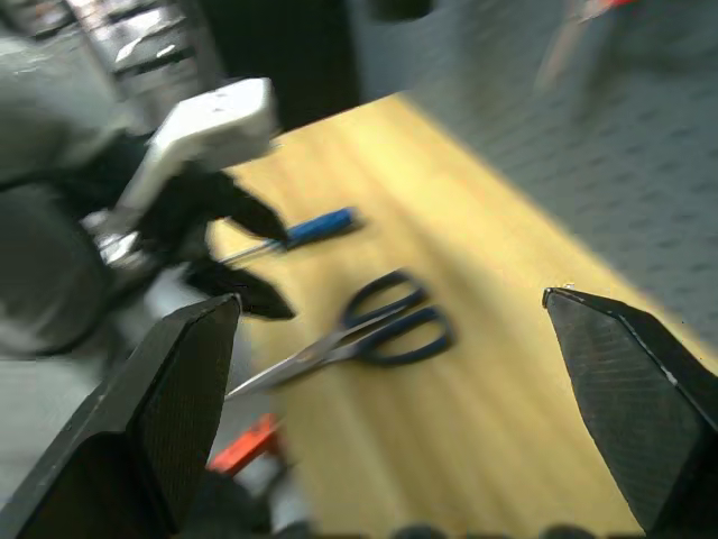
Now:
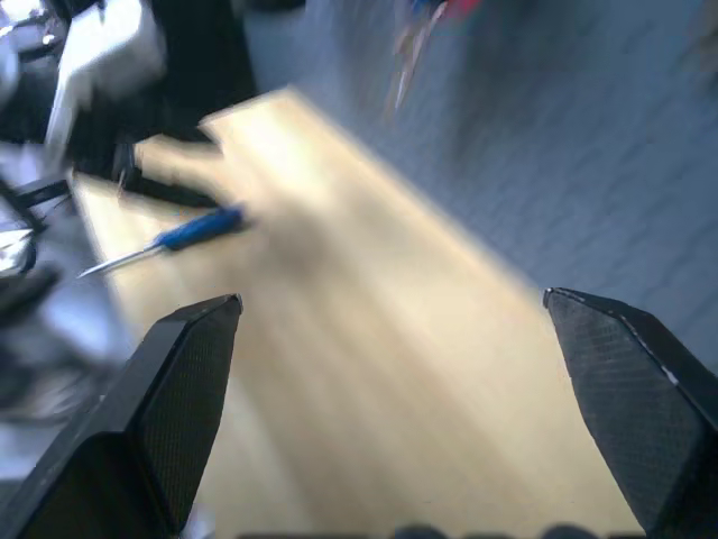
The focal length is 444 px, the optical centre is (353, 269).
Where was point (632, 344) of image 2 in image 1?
on the gripper
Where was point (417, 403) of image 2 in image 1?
[532, 424]
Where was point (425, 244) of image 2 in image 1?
[543, 256]
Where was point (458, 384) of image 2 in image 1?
[578, 408]
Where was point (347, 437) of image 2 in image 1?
[454, 450]
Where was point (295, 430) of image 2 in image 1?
[401, 436]
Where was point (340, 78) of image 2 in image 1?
[455, 83]
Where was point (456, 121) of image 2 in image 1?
[586, 127]
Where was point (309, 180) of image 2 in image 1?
[418, 185]
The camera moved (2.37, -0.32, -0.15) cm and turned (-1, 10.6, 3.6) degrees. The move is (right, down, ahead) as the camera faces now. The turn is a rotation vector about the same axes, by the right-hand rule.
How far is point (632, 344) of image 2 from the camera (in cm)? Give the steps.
Match in image 1: it moves with the camera, so can't triangulate
Depth ≈ 7.2 cm
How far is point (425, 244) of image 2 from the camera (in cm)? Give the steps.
Match in image 1: (543, 256)
Lens distortion: small
Without the rotation = (543, 256) rotated by (1, -10.6, -3.6) degrees = (451, 240)
Disparity in x = 451 - 425 = 26 px
Pixels from centre = 451 - 353 = 98 px
Depth = (focal length * move right - pixels from centre * move ahead) / disparity = (444 * 2.37 - 98 * (-0.15)) / 26 = (1052.28 - (-14.7)) / 26 = 1066.98 / 26 = 41.0 cm
